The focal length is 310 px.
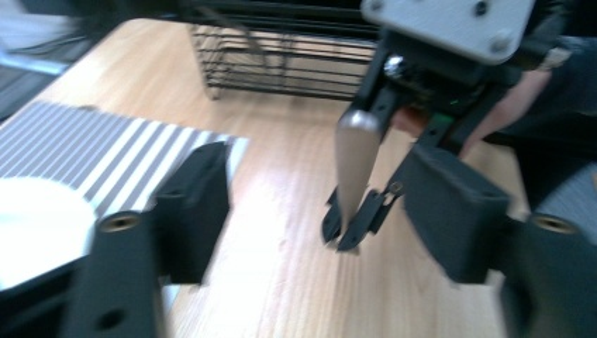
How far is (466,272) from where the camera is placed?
3.00 inches

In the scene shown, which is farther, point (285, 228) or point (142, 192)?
point (142, 192)

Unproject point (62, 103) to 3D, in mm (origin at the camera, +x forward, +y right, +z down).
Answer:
(396, -309, -86)

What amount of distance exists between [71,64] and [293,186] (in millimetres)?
1761

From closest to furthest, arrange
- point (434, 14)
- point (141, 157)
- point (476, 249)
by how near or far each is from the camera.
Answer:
point (476, 249)
point (434, 14)
point (141, 157)

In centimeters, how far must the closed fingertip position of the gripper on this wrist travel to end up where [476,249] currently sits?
5.7

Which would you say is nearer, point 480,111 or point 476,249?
point 476,249

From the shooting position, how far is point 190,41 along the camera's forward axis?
1.588 ft

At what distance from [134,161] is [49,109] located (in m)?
0.164

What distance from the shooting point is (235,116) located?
378 millimetres

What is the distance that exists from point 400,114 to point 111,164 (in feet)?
1.002

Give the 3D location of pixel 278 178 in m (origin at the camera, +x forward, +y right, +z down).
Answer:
(0.321, -0.022, 0.009)

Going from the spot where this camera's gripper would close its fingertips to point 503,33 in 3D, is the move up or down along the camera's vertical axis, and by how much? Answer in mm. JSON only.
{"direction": "up", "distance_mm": 48}

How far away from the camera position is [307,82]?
0.414 metres

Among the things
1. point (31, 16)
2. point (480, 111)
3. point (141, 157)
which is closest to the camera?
point (480, 111)

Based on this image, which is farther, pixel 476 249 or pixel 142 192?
pixel 142 192

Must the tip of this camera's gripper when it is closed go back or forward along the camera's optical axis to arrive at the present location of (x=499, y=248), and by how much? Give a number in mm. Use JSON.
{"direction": "back", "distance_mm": 34}

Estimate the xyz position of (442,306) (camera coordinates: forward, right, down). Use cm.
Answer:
(24.3, 11.5, 11.0)

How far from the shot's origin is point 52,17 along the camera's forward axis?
5.917 feet

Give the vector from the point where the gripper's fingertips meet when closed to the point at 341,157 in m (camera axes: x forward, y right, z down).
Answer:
(0.065, 0.019, -0.002)

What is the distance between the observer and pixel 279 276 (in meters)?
0.258

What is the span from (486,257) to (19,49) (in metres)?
2.260

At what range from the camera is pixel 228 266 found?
0.263 m

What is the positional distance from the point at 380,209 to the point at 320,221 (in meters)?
0.124

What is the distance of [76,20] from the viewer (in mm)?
1689

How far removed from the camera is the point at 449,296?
0.248 meters

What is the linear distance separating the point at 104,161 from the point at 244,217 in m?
0.177
